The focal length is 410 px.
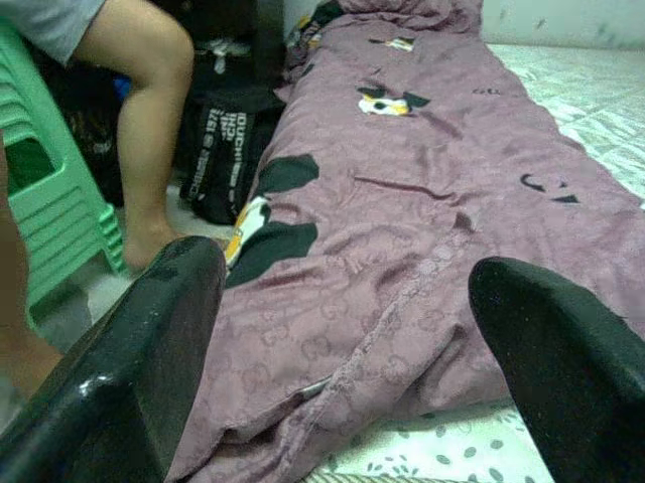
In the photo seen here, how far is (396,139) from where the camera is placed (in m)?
0.557

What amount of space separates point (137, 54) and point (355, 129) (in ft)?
1.447

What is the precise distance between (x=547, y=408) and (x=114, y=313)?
7.6 centimetres

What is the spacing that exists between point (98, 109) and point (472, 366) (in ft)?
3.818

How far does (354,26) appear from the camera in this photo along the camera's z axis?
46.63 inches

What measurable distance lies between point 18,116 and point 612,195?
867mm

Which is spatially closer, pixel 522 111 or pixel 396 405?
pixel 396 405

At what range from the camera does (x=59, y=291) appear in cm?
88.7

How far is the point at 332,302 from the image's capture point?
9.64 inches

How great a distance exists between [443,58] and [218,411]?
0.939 metres

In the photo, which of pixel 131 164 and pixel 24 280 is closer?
pixel 24 280

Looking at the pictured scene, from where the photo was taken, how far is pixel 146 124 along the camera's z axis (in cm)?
78.9

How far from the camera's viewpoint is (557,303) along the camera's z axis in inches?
2.79

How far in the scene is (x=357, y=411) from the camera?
0.682ft

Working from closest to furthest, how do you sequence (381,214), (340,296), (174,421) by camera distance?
(174,421), (340,296), (381,214)

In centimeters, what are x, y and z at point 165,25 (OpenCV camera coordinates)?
(-28.8, -38.8, 74.3)

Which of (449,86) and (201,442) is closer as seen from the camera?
(201,442)

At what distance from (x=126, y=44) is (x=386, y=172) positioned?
0.543 meters

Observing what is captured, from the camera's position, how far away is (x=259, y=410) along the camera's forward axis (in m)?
0.208

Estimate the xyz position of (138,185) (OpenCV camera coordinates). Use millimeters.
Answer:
(-373, -108, 820)

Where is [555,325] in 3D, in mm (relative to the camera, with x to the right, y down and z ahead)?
(39, 15, 70)

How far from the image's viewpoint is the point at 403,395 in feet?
0.732

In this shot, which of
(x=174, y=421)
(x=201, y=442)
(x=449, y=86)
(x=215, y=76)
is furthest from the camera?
(x=215, y=76)
